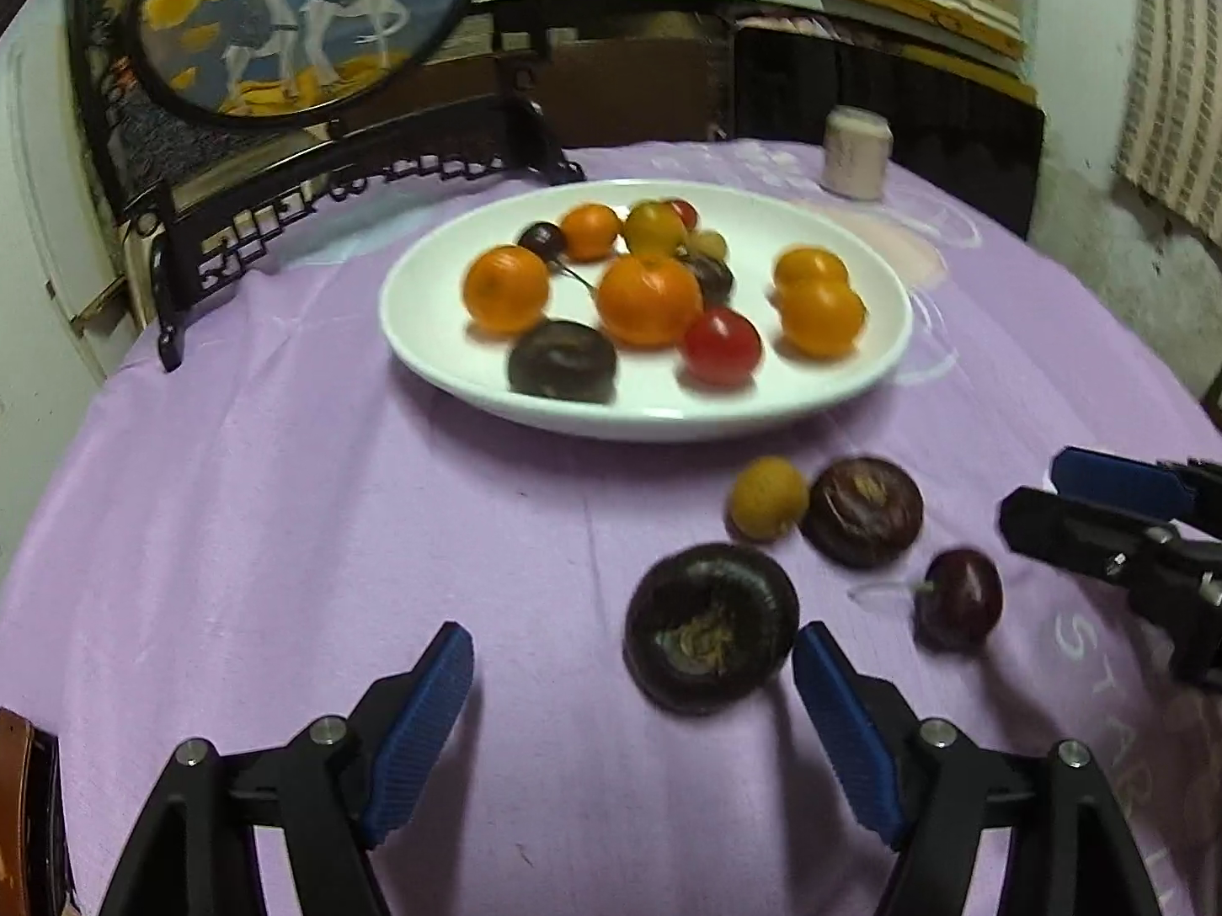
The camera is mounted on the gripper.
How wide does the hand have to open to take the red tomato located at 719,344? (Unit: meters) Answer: 0.030
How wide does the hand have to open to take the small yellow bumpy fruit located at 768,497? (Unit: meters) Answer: 0.029
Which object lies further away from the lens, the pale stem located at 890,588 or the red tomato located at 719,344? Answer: red tomato
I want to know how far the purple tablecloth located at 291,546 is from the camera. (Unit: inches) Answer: 6.2
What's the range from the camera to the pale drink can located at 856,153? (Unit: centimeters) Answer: 37.0
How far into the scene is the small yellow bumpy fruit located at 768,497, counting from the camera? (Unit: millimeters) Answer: 151
